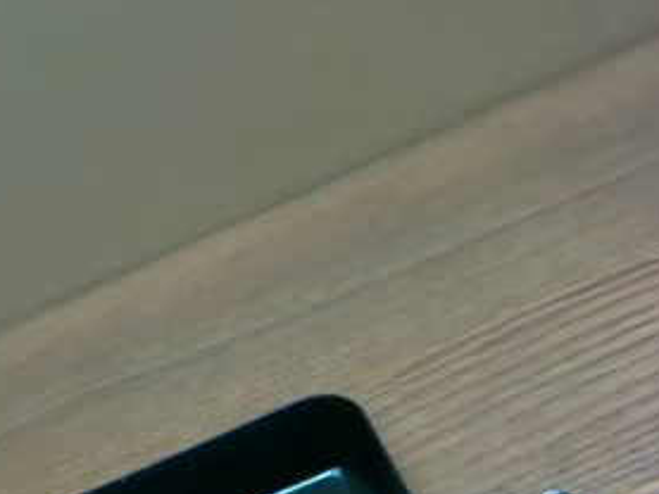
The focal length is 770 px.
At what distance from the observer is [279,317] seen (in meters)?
0.507

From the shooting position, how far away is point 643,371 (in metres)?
0.372

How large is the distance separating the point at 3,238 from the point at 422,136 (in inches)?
13.63

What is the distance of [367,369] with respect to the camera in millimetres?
431

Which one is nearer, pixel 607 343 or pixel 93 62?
pixel 607 343

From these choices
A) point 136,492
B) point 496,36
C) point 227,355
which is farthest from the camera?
point 496,36

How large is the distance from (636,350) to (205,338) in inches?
10.01

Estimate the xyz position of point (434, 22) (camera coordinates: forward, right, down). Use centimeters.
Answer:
(61.4, 7.5, -17.0)

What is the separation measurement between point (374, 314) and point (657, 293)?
0.143 m

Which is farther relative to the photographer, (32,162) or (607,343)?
(32,162)

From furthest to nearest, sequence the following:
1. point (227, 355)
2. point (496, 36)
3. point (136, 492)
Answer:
point (496, 36)
point (227, 355)
point (136, 492)

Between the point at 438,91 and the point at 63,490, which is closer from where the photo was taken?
the point at 63,490

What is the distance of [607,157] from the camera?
0.543m

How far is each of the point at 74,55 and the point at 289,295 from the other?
0.234 meters

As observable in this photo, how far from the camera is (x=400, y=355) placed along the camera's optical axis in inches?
16.99

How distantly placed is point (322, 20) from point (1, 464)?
390 mm

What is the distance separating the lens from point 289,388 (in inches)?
17.26

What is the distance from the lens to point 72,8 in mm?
527

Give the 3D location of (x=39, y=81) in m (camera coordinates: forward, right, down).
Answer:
(0.540, -0.213, -0.123)

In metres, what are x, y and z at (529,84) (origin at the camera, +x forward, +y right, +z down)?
(0.659, 0.151, -0.129)

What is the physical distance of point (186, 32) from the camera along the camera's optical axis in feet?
1.835

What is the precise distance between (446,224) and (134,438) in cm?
24.5

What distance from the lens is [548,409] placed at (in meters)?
0.367
